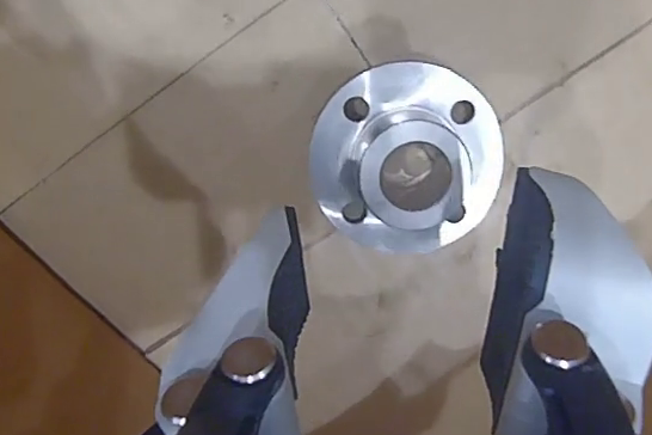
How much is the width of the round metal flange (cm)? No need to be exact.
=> 6 cm
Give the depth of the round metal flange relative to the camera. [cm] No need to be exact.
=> 17 cm
